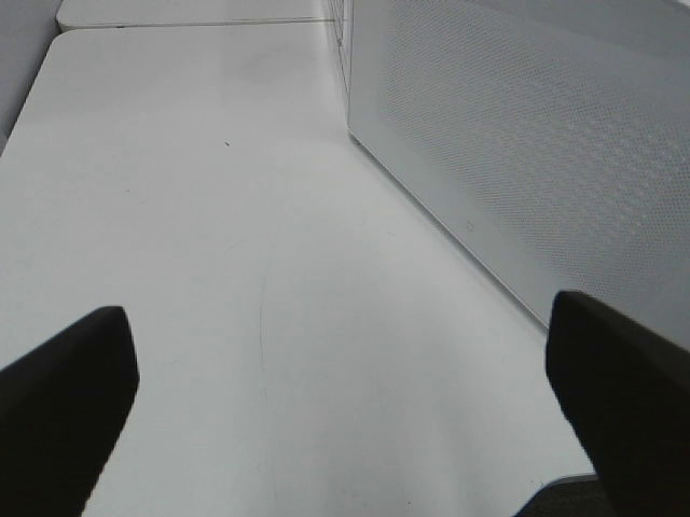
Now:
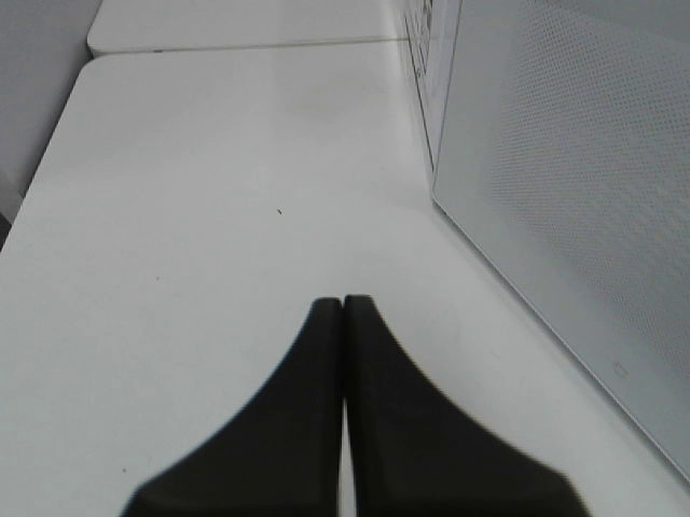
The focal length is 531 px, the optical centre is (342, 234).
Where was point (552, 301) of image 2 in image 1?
[429, 191]
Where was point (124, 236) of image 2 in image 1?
[99, 165]
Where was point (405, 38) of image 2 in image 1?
[331, 19]
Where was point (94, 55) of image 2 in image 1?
[63, 30]
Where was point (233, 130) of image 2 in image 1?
[188, 87]
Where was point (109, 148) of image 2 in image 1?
[82, 100]
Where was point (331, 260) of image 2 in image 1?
[270, 178]
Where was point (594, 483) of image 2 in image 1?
[456, 309]
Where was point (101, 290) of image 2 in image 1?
[83, 202]
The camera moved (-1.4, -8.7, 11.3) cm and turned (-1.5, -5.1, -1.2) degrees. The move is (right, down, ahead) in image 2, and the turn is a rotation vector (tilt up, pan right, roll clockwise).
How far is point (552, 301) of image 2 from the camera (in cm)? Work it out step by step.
Same point in image 1: (429, 191)
Lens distortion: small
With the camera's turn undone = (429, 191) rotated by (1.5, 5.1, 1.2) degrees = (480, 178)
Shift in y = 178 - 301 = -123 px
Pixels from centre = 178 - 234 = -56 px
Depth = (focal length * move down - pixels from centre * move ahead) / shift = (531 * (-8.7) - (-56) * 11.3) / (-123) = (-4619.7 - (-632.8)) / (-123) = -3986.9 / (-123) = 32.4 cm
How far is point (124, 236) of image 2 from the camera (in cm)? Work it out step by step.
Same point in image 1: (99, 165)
Lens distortion: small
With the camera's turn undone = (99, 165) rotated by (1.5, 5.1, 1.2) degrees = (155, 149)
Shift in y = 149 - 236 = -87 px
Pixels from centre = 149 - 234 = -85 px
Depth = (focal length * move down - pixels from centre * move ahead) / shift = (531 * (-8.7) - (-85) * 11.3) / (-87) = (-4619.7 - (-960.5)) / (-87) = -3659.2 / (-87) = 42.1 cm
